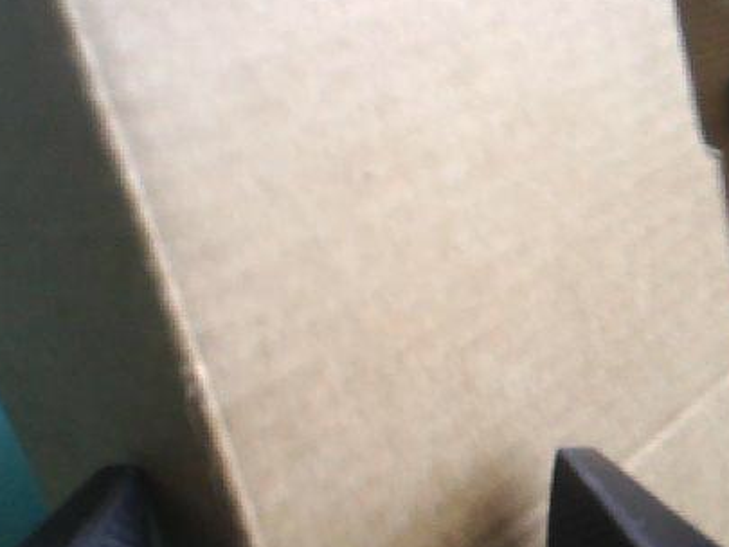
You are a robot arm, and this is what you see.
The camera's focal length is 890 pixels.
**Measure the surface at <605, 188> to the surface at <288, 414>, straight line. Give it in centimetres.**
8.1 cm.

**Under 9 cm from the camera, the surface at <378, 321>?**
No.

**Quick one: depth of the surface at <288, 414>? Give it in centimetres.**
10.5 cm.

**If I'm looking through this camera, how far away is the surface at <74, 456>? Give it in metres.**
0.140 m.

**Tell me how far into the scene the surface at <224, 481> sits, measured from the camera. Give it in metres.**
0.100 m.

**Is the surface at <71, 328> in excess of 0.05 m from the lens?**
Yes.

